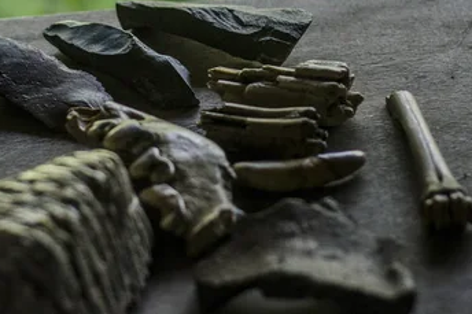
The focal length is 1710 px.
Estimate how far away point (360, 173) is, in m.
1.017
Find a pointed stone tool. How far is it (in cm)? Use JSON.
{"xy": [29, 78], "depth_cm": 114.4}
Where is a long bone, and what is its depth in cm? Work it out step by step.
Location: (431, 169)
Edge pixels: (395, 91), (458, 229)
Size in the image = √((458 − 395)² + (229 − 91)²) = 152 px
Real size ≈ 8.7 cm
Depth = focal length × real size / size in the image = 1710 × 8.7 / 152 = 97.9 cm
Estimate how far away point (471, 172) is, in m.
1.010
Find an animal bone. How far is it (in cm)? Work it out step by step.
Location: (166, 170)
Edge pixels: (73, 109), (232, 225)
Size in the image = √((232 − 73)² + (225 − 109)²) = 197 px
Real size ≈ 11.2 cm
Depth = focal length × real size / size in the image = 1710 × 11.2 / 197 = 97.2 cm
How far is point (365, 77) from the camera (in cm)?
116.4
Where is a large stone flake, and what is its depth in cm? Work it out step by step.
Location: (222, 26)
Edge pixels: (117, 11), (301, 36)
Size in the image = √((301 − 117)² + (36 − 11)²) = 186 px
Real size ≈ 12.9 cm
Depth = focal length × real size / size in the image = 1710 × 12.9 / 186 = 118.6 cm
